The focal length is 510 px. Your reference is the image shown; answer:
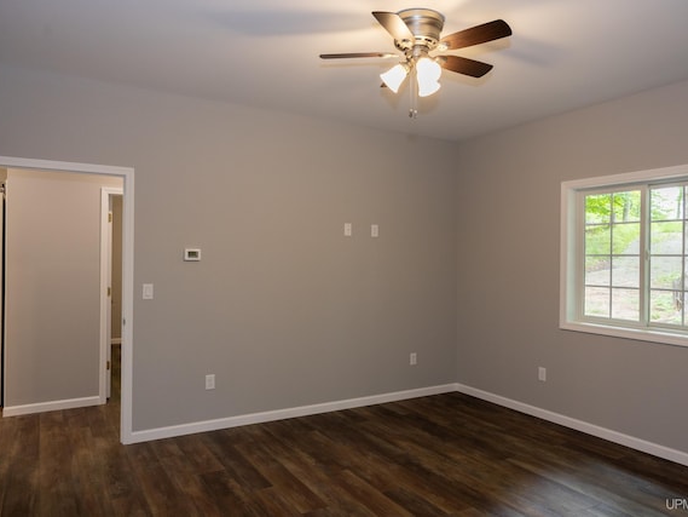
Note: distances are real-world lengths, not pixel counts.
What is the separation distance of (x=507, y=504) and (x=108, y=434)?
3038 millimetres

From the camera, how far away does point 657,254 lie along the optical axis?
12.5 ft

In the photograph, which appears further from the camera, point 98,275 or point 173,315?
point 98,275

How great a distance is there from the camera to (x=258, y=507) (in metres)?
2.87

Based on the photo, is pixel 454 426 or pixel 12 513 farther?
pixel 454 426

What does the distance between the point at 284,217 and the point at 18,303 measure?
252cm

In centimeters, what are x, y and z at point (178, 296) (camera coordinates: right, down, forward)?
(-131, 30, 401)

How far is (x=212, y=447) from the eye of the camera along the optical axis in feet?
12.4

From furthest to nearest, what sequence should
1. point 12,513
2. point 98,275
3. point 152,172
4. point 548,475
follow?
point 98,275, point 152,172, point 548,475, point 12,513

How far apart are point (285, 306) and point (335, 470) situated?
5.05 feet

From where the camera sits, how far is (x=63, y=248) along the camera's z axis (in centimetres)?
477

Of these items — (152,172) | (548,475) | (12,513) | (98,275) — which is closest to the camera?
(12,513)

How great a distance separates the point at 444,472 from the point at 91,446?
2.58 meters

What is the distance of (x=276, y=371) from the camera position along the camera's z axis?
14.5ft

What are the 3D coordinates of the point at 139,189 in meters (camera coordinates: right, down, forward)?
(-1.55, -0.52, 3.87)

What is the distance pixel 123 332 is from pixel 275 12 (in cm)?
257

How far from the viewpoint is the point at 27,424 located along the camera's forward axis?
14.0ft

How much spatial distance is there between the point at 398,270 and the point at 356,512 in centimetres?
268

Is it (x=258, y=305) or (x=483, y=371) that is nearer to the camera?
(x=258, y=305)

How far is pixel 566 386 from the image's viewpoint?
430 centimetres

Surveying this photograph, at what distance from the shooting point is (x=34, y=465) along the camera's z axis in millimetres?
3421

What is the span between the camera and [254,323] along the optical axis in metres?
4.33

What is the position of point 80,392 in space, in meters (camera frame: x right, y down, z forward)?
(-2.48, 1.27, 4.80)
